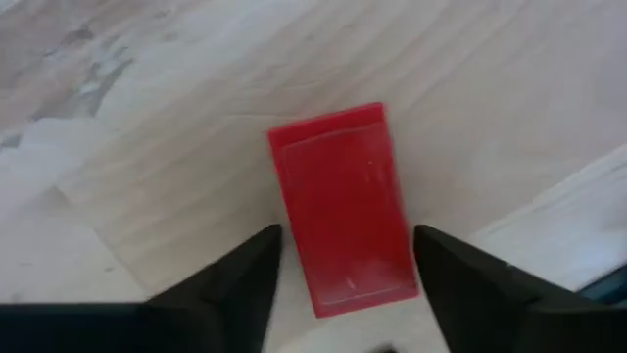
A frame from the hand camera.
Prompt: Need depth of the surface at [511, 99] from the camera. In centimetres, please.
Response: 10.3 centimetres

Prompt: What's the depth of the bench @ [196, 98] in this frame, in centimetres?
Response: 9.8 centimetres

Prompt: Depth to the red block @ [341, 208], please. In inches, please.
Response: 3.6 inches

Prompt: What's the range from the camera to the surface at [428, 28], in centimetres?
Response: 9.8 centimetres

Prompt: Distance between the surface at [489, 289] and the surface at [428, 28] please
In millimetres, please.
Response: 76 millimetres

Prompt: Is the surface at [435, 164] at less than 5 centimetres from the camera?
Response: no

